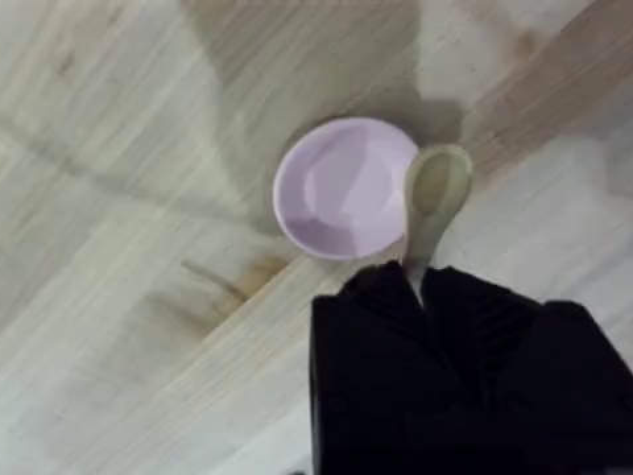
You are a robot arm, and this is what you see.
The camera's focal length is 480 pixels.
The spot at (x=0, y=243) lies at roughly 0.242m from the camera.
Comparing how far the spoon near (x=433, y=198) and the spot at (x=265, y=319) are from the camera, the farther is the spot at (x=265, y=319).
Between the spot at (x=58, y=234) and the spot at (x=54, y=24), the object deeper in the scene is the spot at (x=58, y=234).
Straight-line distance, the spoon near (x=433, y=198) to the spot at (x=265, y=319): 0.145m.
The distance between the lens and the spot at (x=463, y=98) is 0.237m.
